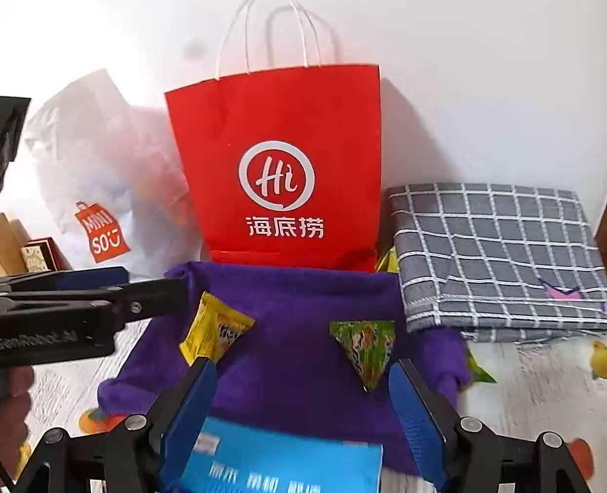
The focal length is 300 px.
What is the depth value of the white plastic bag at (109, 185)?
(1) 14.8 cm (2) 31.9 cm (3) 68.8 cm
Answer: (2)
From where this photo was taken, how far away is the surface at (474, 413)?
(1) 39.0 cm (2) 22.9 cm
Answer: (2)
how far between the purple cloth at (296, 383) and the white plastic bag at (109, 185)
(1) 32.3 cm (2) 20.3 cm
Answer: (1)
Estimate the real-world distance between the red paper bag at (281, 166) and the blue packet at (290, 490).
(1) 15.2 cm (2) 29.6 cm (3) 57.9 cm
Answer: (2)
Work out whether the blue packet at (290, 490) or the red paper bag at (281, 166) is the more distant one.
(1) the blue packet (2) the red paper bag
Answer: (2)
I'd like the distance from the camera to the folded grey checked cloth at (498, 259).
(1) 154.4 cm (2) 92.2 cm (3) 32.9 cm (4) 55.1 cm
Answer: (3)
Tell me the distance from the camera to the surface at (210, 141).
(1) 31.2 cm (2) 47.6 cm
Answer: (1)
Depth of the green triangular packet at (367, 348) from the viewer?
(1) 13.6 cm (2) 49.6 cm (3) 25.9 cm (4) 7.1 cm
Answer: (3)
